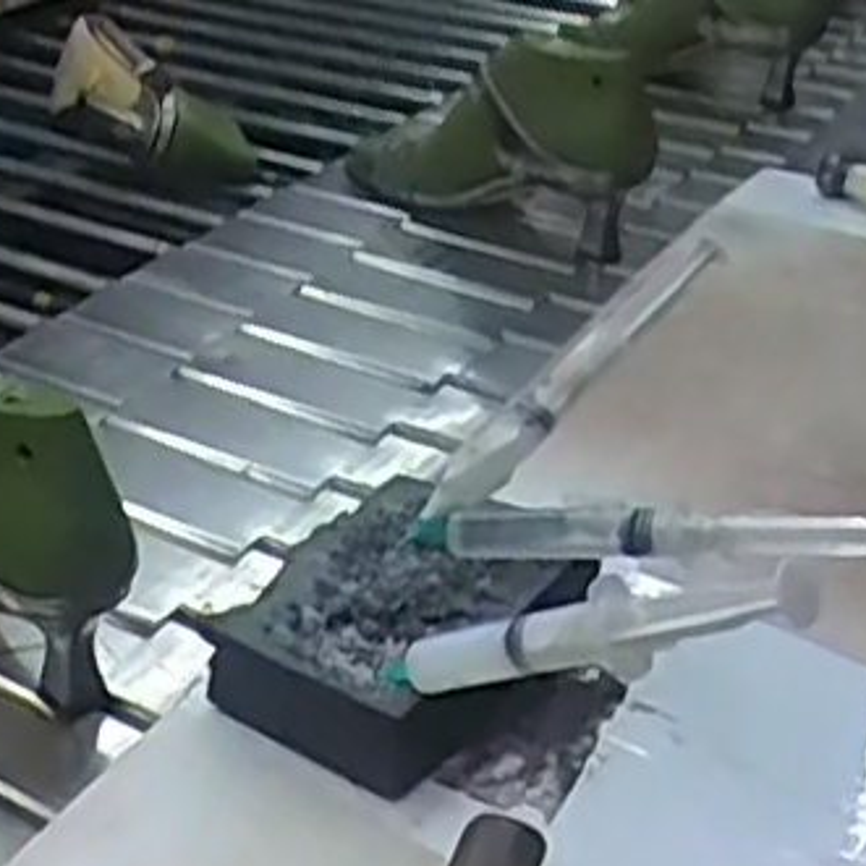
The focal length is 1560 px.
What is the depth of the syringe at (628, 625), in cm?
42.7
